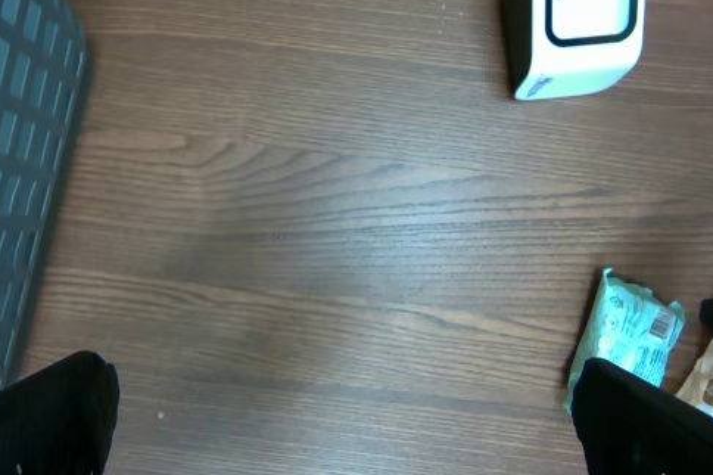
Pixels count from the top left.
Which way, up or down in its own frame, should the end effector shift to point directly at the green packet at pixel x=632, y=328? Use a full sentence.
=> In the gripper's own frame, the vertical direction toward the green packet at pixel x=632, y=328 is down.
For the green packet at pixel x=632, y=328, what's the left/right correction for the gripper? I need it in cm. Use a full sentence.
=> To be in line with the green packet at pixel x=632, y=328, the fingertips should slide 23.8cm to the right.
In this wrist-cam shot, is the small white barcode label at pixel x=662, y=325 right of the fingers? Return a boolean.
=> True
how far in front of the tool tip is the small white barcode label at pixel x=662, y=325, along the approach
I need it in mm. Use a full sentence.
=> Along the gripper's pointing direction, the small white barcode label at pixel x=662, y=325 lies ahead of the fingertips by 242mm.
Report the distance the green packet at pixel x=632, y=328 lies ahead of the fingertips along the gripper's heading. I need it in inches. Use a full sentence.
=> The forward offset of the green packet at pixel x=632, y=328 from the gripper's fingertips along the gripper's axis is 9.3in.
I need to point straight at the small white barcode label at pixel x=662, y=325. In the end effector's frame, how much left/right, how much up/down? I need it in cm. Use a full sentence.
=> To center the small white barcode label at pixel x=662, y=325 on the tool axis, the gripper moves 26.6cm to the right and 18.6cm down.
